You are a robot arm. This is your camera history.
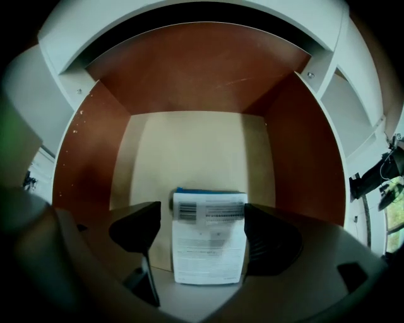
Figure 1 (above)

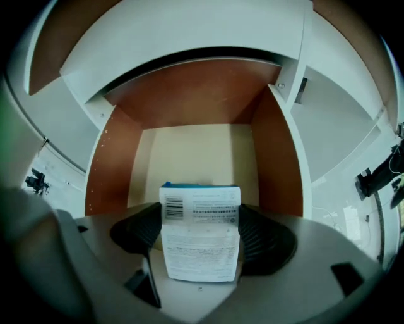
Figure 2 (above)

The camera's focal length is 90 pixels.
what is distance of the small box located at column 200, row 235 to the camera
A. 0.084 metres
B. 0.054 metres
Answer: A. 0.084 metres
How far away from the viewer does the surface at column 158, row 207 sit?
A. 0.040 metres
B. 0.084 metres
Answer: B. 0.084 metres
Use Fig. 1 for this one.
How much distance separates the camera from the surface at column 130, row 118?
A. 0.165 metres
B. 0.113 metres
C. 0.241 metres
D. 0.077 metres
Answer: A. 0.165 metres
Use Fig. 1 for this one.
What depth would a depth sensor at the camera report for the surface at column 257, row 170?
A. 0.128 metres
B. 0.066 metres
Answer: A. 0.128 metres
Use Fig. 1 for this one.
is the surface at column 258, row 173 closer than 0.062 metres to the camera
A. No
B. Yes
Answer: A. No
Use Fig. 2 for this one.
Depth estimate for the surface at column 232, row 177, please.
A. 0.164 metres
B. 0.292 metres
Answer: A. 0.164 metres
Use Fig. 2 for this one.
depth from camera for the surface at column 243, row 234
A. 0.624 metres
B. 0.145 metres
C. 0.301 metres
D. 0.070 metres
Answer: D. 0.070 metres
